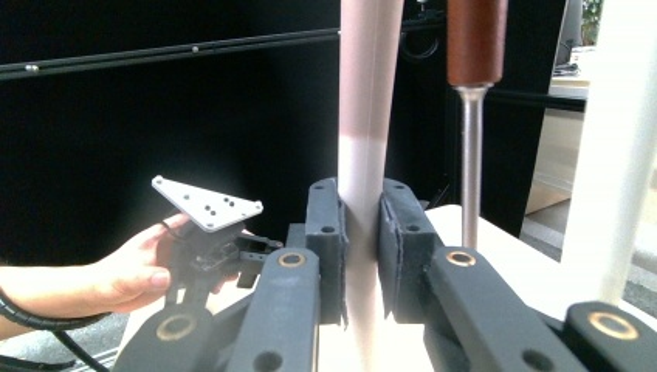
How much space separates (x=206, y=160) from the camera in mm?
1241

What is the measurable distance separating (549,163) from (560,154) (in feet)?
0.221

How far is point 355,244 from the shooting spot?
0.326 feet

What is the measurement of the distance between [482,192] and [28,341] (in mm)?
2073

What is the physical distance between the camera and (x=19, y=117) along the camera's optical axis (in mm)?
1039

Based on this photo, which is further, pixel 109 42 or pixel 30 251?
pixel 30 251

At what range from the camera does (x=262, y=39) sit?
1.140m

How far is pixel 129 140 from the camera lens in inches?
44.93

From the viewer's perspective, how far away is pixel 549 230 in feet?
5.140

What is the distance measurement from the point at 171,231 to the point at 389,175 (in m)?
1.295

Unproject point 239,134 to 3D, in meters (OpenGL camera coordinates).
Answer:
(-0.323, 0.192, -1.242)

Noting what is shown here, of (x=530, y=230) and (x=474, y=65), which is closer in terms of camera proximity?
(x=474, y=65)

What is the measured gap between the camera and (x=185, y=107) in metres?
1.157

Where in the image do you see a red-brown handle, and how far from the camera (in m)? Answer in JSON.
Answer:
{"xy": [474, 37], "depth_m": 0.114}

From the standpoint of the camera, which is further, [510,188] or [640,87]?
[510,188]

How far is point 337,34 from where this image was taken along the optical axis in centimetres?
120.4

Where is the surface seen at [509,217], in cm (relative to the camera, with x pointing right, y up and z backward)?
(72.7, -12.6, -133.6)

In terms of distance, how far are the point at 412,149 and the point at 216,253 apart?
1326mm
